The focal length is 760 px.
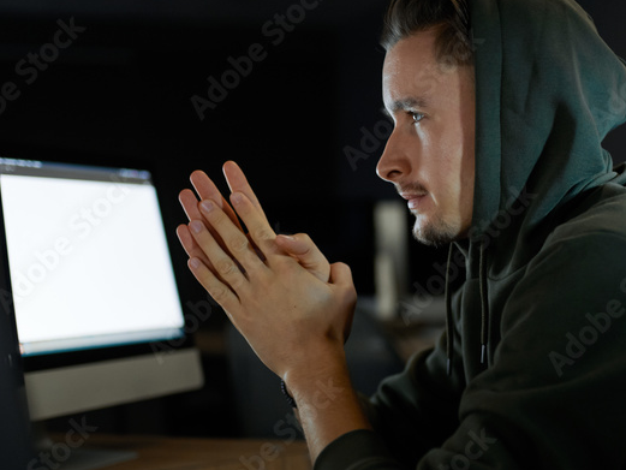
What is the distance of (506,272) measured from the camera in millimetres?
966

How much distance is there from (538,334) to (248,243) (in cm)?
42

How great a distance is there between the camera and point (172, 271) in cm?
161

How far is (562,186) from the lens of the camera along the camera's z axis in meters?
0.92

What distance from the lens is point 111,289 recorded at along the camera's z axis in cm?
144

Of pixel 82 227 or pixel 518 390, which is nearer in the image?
pixel 518 390

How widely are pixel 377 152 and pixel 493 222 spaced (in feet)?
14.8

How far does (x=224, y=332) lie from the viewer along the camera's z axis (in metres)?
4.27

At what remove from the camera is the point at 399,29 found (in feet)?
3.54

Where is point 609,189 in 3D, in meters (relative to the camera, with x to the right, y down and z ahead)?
(0.36, -0.05, 0.91)

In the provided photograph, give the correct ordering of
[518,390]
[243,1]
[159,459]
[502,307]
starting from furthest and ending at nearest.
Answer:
[243,1]
[159,459]
[502,307]
[518,390]

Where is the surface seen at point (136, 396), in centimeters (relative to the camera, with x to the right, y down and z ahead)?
(-34, 31, 144)

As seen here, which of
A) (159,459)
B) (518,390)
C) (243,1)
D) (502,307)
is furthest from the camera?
(243,1)

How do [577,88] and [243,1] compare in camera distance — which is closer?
[577,88]

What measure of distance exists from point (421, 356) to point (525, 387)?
55 centimetres

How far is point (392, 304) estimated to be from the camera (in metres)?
3.58

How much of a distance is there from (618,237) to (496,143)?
0.78 ft

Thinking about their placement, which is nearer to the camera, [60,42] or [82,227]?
[82,227]

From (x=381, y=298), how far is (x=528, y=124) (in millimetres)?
2726

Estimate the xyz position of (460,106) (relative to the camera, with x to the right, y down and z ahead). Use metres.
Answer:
(0.20, -0.17, 1.02)

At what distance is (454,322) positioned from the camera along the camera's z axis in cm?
117

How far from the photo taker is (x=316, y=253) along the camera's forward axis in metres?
1.01

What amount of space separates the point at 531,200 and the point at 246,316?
0.38 metres
